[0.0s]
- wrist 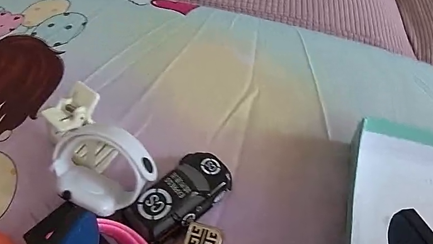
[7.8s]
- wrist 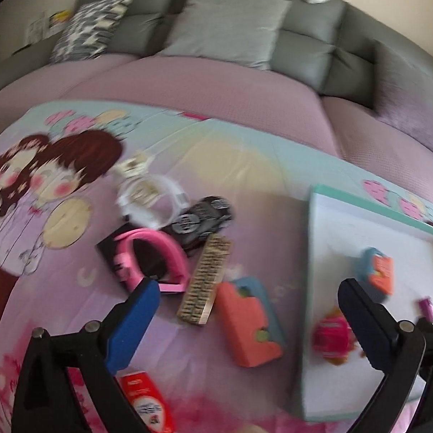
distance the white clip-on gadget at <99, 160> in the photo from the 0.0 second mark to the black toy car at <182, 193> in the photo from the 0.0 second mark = 7 cm
